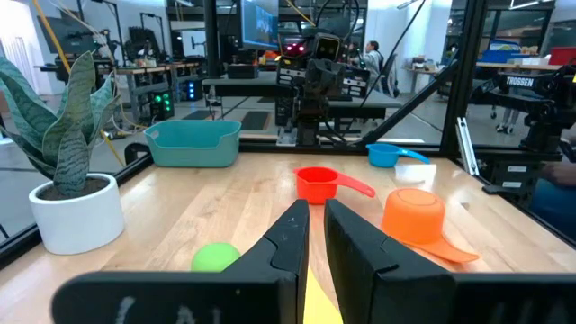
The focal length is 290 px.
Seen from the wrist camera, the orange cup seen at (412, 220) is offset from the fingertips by 145 mm right.
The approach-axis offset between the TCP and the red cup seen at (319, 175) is 401 mm.
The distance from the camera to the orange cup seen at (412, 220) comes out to 371 mm.
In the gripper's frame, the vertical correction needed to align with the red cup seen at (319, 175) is 145 mm down.
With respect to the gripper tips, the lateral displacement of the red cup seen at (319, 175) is 41 mm right.
